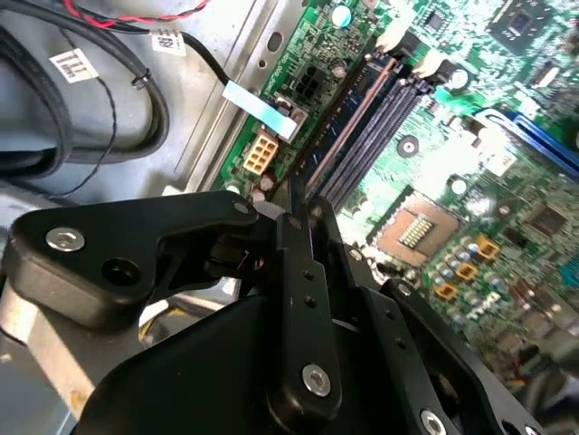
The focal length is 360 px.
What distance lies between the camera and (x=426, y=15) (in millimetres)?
160

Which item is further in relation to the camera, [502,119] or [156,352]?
[502,119]

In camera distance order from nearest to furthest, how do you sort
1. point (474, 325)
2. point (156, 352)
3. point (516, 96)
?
1. point (156, 352)
2. point (516, 96)
3. point (474, 325)

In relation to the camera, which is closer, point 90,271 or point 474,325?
point 90,271

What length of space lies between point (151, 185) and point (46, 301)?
15.2 centimetres

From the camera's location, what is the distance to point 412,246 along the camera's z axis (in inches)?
8.63

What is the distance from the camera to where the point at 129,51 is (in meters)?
0.162

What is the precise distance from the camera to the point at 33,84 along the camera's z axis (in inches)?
5.71

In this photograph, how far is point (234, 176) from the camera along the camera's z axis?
192mm

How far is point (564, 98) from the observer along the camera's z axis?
0.181 m

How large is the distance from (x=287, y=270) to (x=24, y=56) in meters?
0.141

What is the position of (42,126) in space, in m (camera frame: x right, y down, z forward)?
(-0.129, -0.047, 0.185)

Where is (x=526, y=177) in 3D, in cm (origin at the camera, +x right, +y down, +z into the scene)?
(13.5, -2.2, 20.1)

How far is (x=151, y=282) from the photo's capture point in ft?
0.225

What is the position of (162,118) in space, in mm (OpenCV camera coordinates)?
(-65, -51, 183)

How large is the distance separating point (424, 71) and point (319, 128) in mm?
53

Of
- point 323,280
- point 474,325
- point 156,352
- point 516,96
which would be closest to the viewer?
point 156,352

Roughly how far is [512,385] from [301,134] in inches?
8.24

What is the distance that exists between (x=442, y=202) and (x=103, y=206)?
0.183 metres

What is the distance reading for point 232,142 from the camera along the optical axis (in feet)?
0.631

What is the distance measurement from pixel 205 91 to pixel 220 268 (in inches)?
4.51

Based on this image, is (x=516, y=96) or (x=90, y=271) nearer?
(x=90, y=271)

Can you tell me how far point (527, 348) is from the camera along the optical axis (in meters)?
0.250
